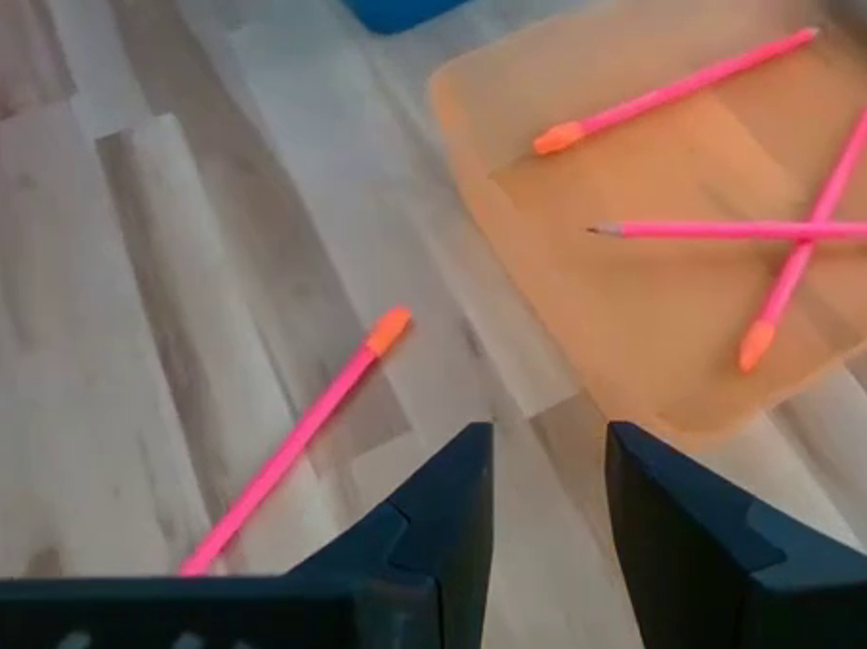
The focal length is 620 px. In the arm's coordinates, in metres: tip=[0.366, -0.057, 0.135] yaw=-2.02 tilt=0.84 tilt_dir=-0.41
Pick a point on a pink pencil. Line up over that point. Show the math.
Pink pencil: at (392, 323)
Where the gripper would land: (546, 560)
Error right in the image ≈ -0.066 m
Error up in the image ≈ 0.100 m
Image right, in the arm's axes = (cos(yaw), sin(yaw)) = (cos(-2.02), sin(-2.02)) = (-0.434, -0.901)
Image up, in the arm's axes = (-sin(yaw), cos(yaw)) = (0.901, -0.434)
Move = error right × image right + error up × image up = -0.066 × (-0.434, -0.901) + 0.100 × (0.901, -0.434) = (0.119, 0.016) m
New position = tip + move = (0.366, -0.057) + (0.119, 0.016) = (0.485, -0.041) m
Distance to move = √(0.119² + 0.016²) = 0.120 m
Already lined up (within 0.02 m)? 0.120 ≥ 0.02, so no
